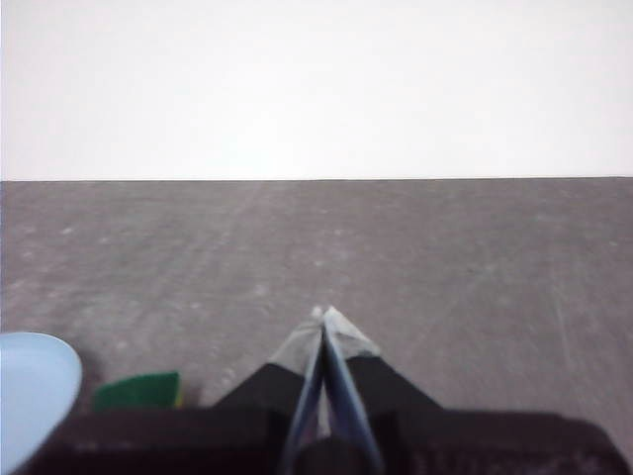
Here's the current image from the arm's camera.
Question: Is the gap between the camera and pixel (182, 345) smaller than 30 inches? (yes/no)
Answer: yes

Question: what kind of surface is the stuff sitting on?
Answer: a flat grey-brown surface

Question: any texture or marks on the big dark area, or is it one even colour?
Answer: It's mottled, with faint pale smudges and streaks.

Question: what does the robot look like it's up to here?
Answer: maybe wiping or cleaning up

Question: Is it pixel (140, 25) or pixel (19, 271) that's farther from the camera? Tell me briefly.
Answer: It's pixel (140, 25).

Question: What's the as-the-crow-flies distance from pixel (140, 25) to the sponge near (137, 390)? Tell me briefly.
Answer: It comes to 24 inches.

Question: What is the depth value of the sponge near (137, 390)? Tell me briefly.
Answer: Somewhere near 14 inches.

